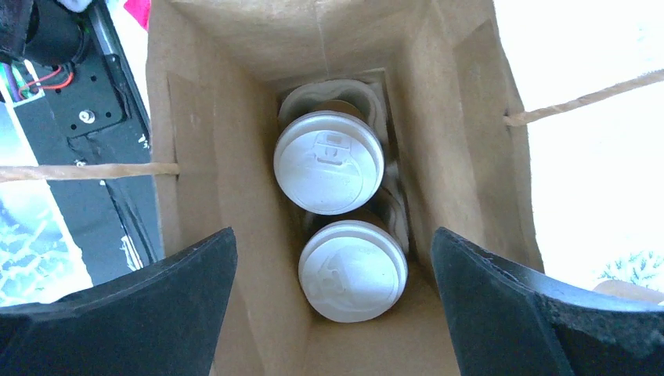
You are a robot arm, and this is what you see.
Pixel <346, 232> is 5.0 inches above the table.
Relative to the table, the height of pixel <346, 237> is 5.1 inches.
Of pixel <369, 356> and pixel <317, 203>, pixel <369, 356> is higher.
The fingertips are 9.4 inches off the table.
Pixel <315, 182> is 4.7 inches above the table.
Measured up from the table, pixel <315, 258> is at 5.1 inches.
